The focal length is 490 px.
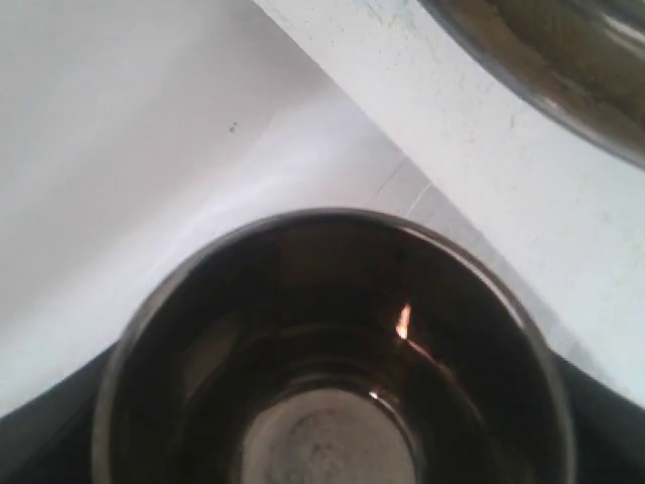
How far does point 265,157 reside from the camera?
55.0cm

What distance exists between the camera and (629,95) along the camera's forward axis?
16.3cm

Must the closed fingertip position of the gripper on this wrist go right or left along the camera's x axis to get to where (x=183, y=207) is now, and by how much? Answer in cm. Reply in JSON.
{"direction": "left", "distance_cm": 14.8}

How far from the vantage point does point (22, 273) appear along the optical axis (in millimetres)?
482

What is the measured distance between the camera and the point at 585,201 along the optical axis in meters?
0.341

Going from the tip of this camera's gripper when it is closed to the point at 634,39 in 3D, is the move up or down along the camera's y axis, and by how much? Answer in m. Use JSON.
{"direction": "up", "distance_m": 0.093}

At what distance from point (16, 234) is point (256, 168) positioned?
24.0cm

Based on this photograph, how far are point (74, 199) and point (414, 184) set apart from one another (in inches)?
15.16

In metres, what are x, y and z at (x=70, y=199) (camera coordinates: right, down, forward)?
(-0.244, -0.020, 0.487)

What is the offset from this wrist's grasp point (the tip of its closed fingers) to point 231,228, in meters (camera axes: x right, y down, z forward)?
(-0.102, -0.023, 0.431)

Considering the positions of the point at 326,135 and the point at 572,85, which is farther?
the point at 326,135

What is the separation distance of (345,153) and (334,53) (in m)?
0.160

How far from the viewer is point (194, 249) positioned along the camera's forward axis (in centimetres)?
53.9

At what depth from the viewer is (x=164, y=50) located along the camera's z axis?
494mm

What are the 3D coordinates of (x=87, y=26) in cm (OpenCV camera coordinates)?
(-21.8, -18.0, 46.7)

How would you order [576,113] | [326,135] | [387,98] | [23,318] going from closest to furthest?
[576,113], [387,98], [23,318], [326,135]

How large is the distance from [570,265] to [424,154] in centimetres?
16.8

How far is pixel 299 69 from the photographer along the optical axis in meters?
0.542

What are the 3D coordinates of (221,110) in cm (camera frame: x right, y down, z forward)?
(-10.5, -11.5, 52.3)

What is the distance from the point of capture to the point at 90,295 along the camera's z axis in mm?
508

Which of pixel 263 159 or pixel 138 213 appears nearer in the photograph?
pixel 138 213

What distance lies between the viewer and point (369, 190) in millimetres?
605

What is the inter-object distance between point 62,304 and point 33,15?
0.894ft

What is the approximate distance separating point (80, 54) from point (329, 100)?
0.253m

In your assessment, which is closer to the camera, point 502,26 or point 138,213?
point 502,26

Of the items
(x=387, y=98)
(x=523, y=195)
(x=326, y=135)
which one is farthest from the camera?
(x=326, y=135)

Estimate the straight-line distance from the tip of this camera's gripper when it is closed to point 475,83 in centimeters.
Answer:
24.9
